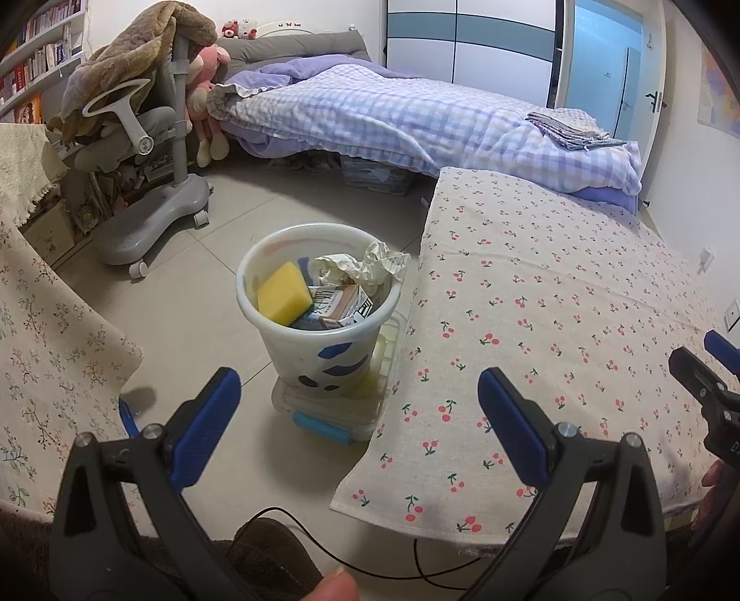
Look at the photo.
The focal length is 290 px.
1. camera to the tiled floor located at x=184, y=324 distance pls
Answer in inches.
Around 25 inches.
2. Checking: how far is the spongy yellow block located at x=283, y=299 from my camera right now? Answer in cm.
About 30 centimeters.
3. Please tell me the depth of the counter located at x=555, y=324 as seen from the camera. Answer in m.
Roughly 0.24 meters from the viewpoint.
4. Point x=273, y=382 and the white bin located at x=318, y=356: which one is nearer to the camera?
I'd say the white bin located at x=318, y=356.
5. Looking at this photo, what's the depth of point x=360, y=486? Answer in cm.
The camera is 17 centimeters from point x=360, y=486.
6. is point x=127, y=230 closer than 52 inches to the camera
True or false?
True
